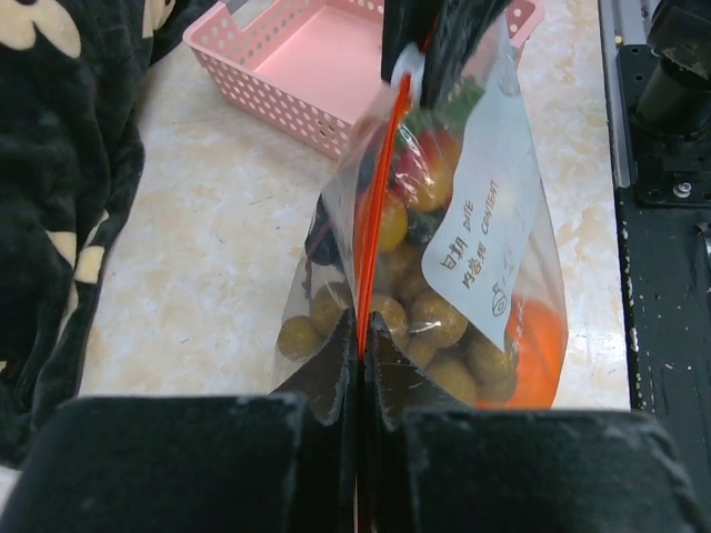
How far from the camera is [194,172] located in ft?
1.512

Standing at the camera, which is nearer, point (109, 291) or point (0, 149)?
point (0, 149)

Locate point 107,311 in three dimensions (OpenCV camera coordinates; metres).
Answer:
(-0.236, 0.041, 0.401)

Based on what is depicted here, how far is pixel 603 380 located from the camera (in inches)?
12.76

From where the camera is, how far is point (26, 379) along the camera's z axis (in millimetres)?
362

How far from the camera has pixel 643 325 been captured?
0.336 m

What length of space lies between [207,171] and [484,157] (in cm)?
36.7

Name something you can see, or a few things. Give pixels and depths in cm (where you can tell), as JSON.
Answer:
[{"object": "orange-red zipper", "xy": [379, 191], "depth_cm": 13.2}, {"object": "yellow lemon", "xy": [388, 221]}]

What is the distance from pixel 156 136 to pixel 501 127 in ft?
1.451

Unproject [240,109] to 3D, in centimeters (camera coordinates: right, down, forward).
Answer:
(-13.8, -18.0, 49.3)

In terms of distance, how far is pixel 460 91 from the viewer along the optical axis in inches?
6.22

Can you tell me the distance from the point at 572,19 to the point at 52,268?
596mm

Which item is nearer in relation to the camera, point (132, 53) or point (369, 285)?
point (369, 285)

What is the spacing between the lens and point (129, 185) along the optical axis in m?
0.452

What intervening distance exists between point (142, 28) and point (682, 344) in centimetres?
59.9

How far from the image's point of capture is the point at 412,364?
10.0 centimetres

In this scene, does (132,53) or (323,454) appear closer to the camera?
(323,454)

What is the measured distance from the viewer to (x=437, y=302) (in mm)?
149
